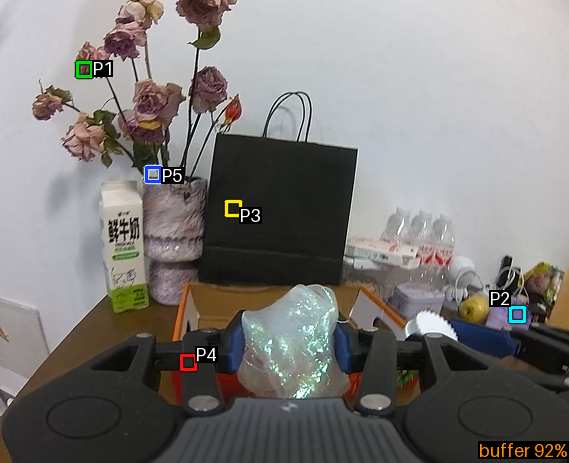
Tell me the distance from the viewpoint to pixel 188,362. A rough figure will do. Approximately 76 millimetres
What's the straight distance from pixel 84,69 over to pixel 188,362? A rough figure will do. Approximately 529 millimetres
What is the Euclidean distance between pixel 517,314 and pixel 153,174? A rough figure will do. Approximately 811 millimetres
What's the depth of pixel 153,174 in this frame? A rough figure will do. Approximately 553 millimetres
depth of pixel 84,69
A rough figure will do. Approximately 358 millimetres
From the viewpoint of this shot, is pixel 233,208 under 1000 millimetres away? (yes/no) Yes
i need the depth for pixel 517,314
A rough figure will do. Approximately 453 millimetres
